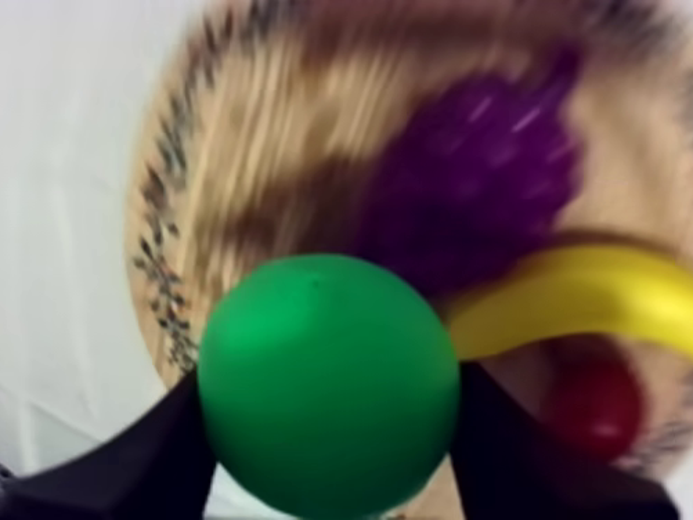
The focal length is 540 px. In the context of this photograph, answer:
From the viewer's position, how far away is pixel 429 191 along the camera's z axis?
0.181 meters

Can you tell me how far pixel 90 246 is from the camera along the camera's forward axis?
11.37 inches

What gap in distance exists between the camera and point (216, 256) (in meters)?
0.259

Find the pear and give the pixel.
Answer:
(328,383)

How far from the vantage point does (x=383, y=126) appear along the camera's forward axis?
22.5cm

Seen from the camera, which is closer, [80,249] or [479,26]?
[479,26]

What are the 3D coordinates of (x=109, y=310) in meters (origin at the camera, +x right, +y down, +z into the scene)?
(-0.140, 0.030, 0.296)

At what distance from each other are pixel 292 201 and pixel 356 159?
3.5cm

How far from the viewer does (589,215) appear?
0.208 metres

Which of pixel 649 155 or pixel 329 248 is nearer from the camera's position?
pixel 649 155

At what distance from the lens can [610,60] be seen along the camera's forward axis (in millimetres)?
186

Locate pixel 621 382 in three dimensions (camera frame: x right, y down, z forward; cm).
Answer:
(10.9, 4.9, 18.9)

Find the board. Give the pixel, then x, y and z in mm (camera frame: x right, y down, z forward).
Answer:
(277, 125), at (-31, -60, 234)

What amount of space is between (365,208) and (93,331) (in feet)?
0.678

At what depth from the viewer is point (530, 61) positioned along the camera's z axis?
19.7 cm

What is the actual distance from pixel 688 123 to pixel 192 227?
0.230 m

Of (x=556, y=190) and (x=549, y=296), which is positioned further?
(x=549, y=296)

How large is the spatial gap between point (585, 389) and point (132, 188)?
0.231 metres

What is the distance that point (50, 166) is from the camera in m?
0.284
